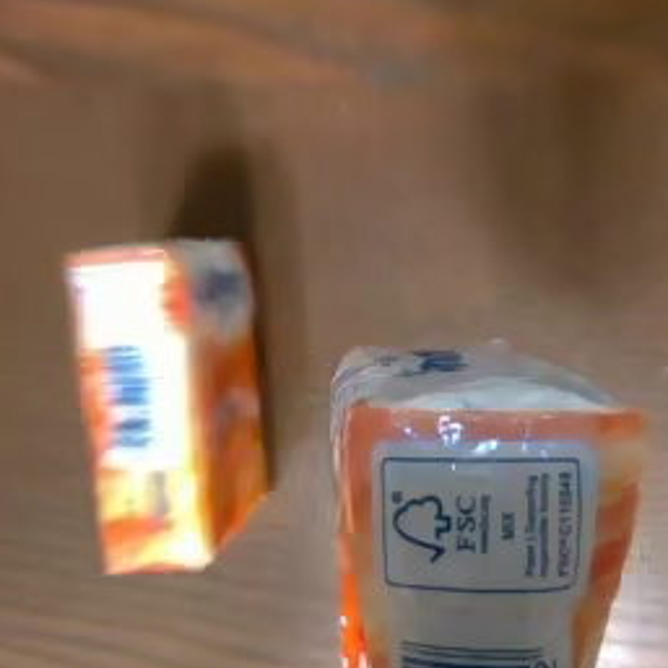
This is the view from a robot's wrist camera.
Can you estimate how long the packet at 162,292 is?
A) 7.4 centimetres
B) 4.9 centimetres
A

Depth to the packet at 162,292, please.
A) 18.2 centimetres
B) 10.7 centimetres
A

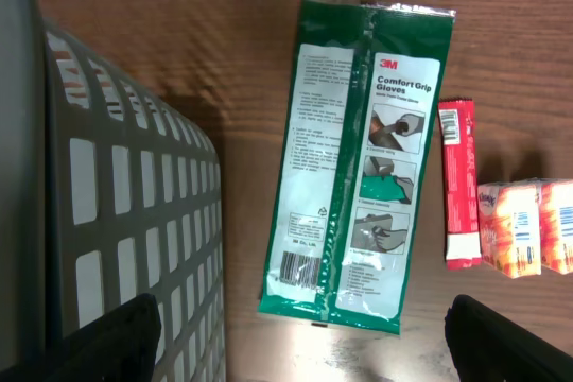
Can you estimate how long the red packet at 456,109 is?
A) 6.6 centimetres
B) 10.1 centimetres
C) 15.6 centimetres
C

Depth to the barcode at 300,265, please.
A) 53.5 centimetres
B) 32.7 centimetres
B

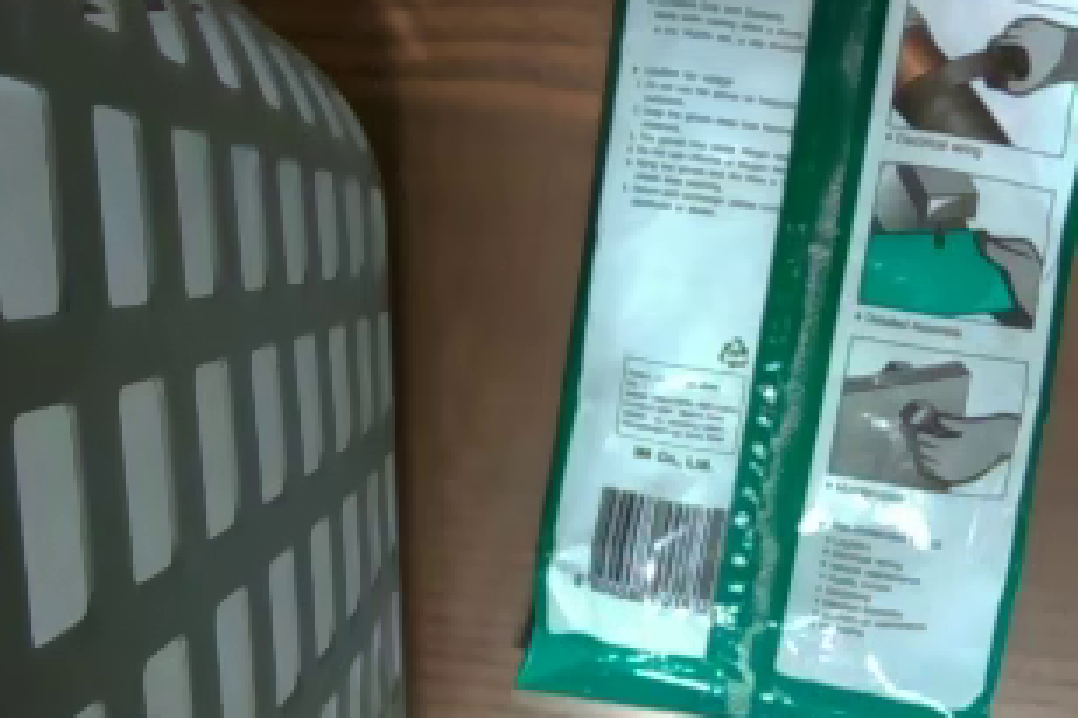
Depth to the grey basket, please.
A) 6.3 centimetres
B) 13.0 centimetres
B

